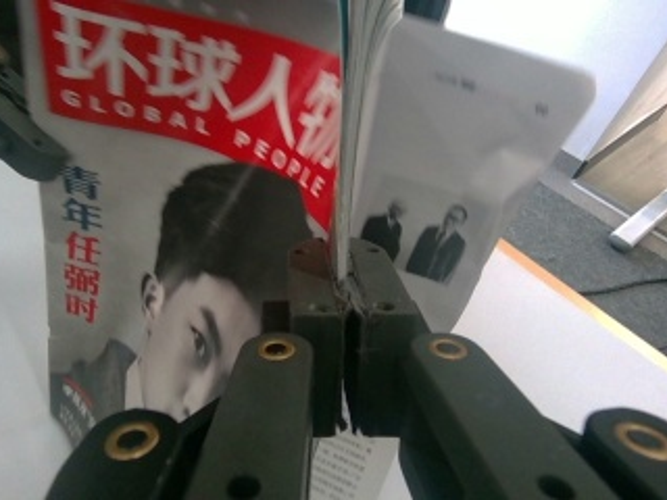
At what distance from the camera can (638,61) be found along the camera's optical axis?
1.514 meters

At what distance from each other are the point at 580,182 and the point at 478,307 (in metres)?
1.594

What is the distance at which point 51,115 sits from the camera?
0.163 meters

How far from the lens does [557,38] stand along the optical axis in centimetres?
159.1

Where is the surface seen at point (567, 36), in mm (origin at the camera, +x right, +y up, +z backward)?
(777, 713, -1576)

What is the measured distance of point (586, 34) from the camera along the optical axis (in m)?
1.547

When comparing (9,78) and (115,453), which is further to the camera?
(9,78)

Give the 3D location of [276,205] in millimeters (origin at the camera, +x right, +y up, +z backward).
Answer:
(-20, 15, -153)

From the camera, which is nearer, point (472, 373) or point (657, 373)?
point (472, 373)

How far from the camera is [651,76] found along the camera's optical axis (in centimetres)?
160.0

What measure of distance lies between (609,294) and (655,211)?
47.9 cm

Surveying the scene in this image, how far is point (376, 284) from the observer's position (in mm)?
89

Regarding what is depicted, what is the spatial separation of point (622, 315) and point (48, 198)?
4.921ft

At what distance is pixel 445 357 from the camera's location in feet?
0.231

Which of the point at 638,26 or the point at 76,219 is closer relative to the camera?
the point at 76,219

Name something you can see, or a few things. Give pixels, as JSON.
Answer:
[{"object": "inner page", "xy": [465, 178]}, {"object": "magazine", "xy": [186, 209]}]

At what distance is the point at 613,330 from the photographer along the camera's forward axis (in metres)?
0.414

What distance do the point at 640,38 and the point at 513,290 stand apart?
148.5 centimetres
